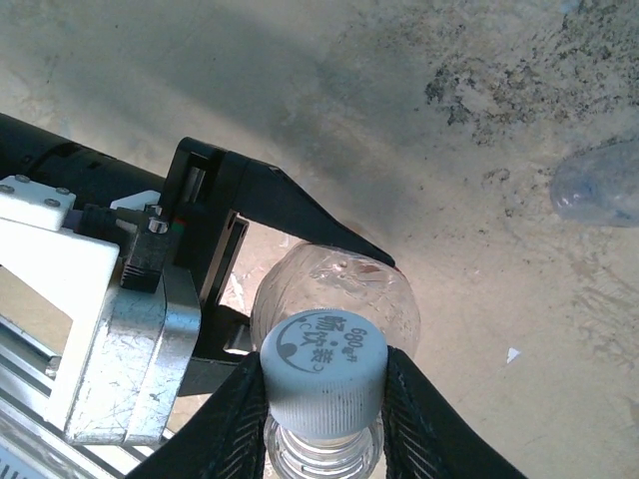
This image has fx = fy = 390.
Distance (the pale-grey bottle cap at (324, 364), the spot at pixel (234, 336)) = 5.0 in
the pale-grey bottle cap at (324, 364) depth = 3.3 in
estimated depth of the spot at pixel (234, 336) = 7.9 in
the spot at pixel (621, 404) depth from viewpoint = 12.7 in
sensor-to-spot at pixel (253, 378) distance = 3.1 in
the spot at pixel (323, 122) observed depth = 13.1 in
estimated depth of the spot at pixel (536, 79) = 12.3 in
